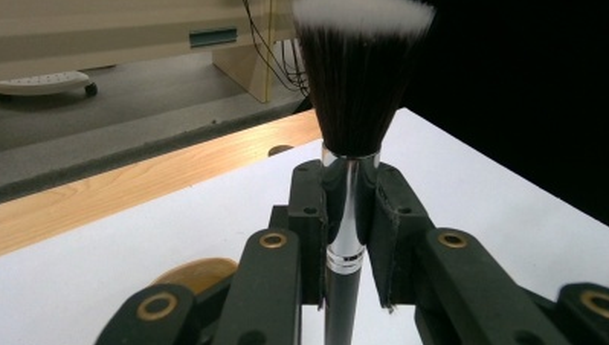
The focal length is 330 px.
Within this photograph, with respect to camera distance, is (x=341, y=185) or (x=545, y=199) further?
(x=545, y=199)

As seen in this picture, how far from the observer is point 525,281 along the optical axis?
332mm

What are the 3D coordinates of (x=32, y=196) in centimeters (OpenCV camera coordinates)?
(-30.1, 2.6, 37.0)

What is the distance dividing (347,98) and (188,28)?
1.453 metres

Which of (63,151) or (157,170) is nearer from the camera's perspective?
(157,170)

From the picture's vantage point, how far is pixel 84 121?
147.9 cm

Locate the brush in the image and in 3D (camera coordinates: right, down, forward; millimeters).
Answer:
(359, 78), at (11, -19, 68)

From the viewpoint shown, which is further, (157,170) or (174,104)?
(174,104)

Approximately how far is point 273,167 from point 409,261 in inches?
14.04

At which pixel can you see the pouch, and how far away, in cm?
(194, 274), 22.3 cm

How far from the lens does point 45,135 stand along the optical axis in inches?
54.57

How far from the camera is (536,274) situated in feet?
1.118

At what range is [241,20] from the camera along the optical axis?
1443 mm

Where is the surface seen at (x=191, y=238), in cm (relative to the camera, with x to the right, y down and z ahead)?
(-11.1, 6.5, 32.9)

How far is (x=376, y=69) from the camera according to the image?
6.6cm

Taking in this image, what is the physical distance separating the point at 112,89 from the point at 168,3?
718 millimetres

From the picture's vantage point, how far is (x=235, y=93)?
1827 mm

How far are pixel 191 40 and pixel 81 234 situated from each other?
1234 mm

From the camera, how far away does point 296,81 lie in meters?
1.853
